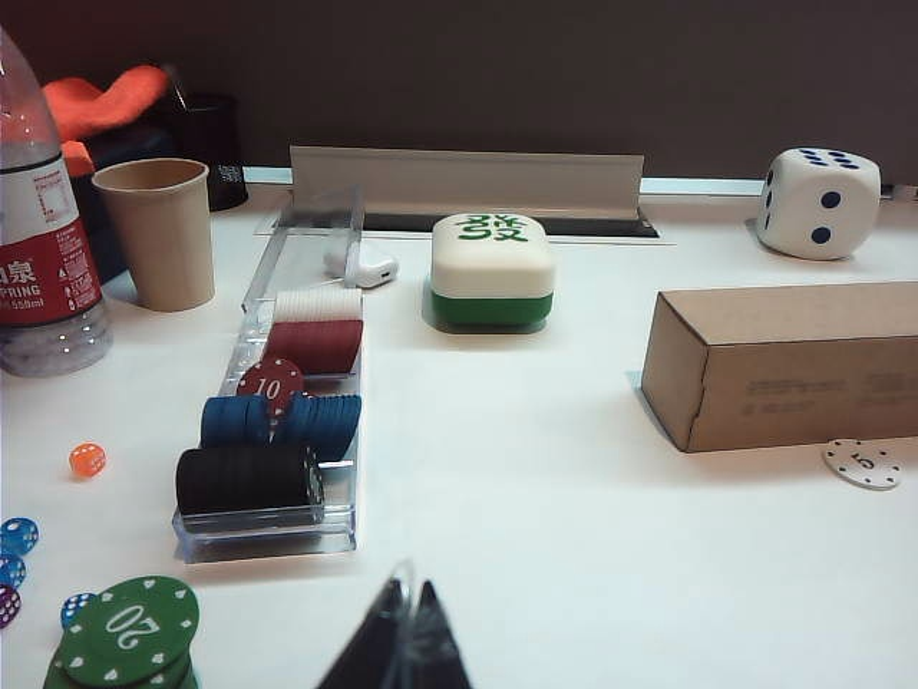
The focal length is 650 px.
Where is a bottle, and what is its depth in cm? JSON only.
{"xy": [55, 330], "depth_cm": 39.3}
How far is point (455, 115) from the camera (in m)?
0.699
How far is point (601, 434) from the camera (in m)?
0.369
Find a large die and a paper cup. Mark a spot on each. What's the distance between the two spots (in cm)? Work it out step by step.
Large die: pixel (821, 193), depth ≈ 56.6 cm
Paper cup: pixel (154, 197), depth ≈ 43.2 cm
Offset in the image plane ≈ 51.3 cm
Depth offset = 56.6 - 43.2 = 13.4 cm
Distance = sqrt(offset in the image plane^2 + depth offset^2) = sqrt(51.3^2 + 13.4^2) = 53.0 cm
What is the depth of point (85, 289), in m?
0.399
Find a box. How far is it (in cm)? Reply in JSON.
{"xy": [756, 366], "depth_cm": 33.4}
